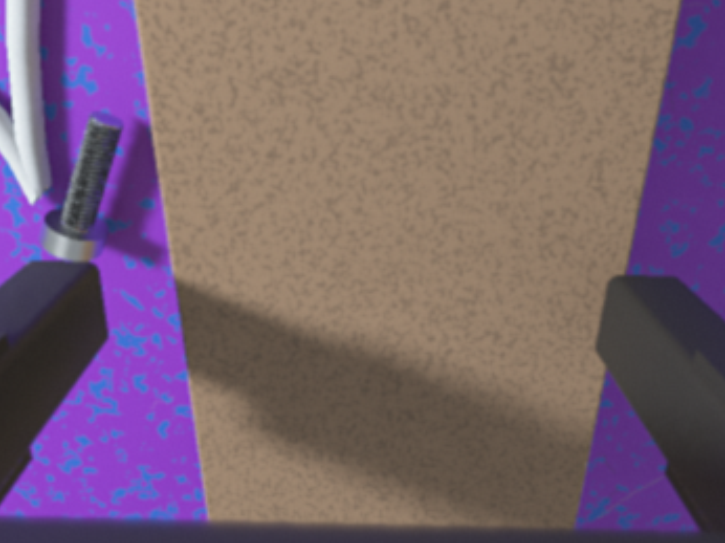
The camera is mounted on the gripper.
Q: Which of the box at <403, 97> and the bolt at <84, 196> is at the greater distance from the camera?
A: The bolt
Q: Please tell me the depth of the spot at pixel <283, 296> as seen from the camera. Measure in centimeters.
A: 12.1 cm
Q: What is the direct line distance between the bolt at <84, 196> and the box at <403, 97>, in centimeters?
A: 8.7 cm
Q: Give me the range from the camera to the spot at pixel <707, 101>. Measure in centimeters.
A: 14.9 cm
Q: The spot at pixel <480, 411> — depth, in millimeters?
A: 134 mm
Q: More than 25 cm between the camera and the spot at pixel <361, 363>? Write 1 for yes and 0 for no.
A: 0
